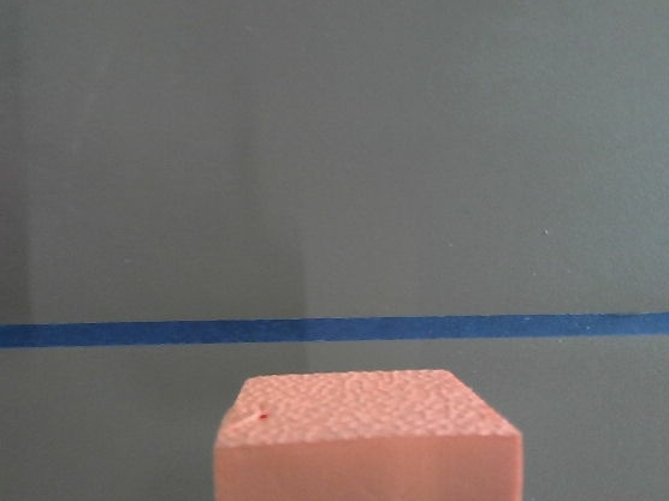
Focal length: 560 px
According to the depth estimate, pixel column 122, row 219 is 23.7 centimeters from the camera.
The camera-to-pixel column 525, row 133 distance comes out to 25.5 centimeters.
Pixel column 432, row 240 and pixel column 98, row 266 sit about 14.5 centimeters from each other.
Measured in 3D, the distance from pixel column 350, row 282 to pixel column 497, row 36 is 13.1 centimeters.
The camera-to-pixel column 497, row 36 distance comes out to 25.6 centimeters.
